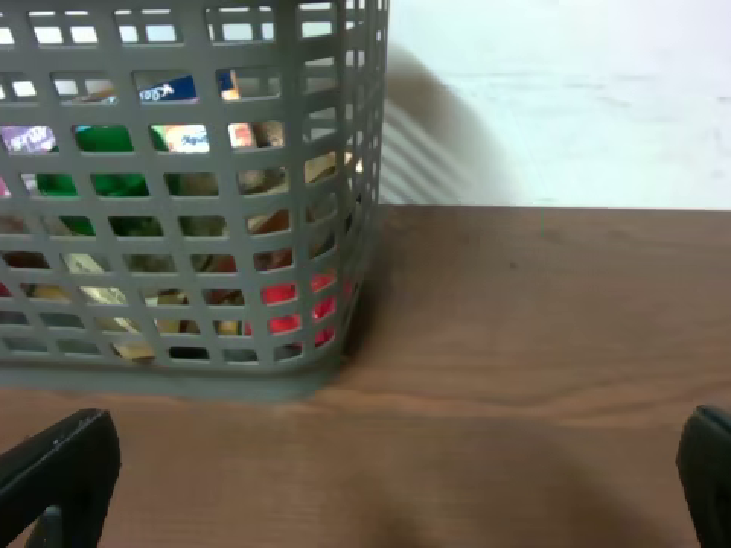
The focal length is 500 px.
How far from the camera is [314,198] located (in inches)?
10.21

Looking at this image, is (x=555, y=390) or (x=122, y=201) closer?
(x=122, y=201)

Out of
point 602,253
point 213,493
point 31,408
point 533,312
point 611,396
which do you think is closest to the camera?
point 213,493

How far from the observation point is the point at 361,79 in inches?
12.05

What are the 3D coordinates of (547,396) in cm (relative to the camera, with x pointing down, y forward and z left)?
(8.4, 32.7, -12.4)

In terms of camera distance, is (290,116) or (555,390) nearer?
(290,116)

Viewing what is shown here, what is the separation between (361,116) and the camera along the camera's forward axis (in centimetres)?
31.9

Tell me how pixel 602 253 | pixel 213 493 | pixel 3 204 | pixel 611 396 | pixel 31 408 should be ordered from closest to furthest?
1. pixel 3 204
2. pixel 213 493
3. pixel 611 396
4. pixel 31 408
5. pixel 602 253

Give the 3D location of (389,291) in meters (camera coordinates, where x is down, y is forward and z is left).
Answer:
(0.016, 0.453, -0.023)

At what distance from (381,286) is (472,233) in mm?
145

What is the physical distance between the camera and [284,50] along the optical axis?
212 mm

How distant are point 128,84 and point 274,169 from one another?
0.074m

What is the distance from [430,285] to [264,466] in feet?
0.738

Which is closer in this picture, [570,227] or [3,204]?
[3,204]

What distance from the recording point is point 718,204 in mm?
550

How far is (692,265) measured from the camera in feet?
1.492

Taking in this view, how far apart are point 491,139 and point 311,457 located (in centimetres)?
41.5

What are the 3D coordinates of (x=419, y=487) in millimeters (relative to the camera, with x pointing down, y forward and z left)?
(121, 277, -31)

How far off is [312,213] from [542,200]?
0.398 metres

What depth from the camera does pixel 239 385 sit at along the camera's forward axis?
0.340m

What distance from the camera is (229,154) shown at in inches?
9.00

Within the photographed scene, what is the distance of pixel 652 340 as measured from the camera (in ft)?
1.206

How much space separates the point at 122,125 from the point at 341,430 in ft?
0.690
